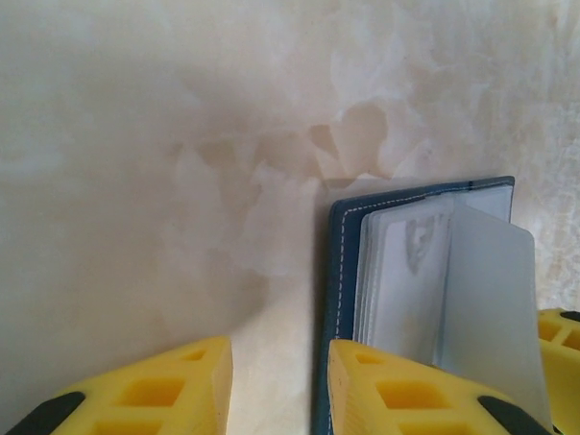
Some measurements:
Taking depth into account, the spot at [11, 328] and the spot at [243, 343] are 2.2 in apart.
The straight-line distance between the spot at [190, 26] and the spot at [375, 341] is 4.3 in.
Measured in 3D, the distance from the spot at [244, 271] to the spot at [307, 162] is 1.4 in.
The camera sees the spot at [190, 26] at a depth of 3.2 in.
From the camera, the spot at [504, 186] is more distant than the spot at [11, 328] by 5.8 in.
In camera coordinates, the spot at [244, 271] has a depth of 4.0 in.
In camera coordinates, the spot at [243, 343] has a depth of 4.1 in.
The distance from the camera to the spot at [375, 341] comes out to 5.1 in.
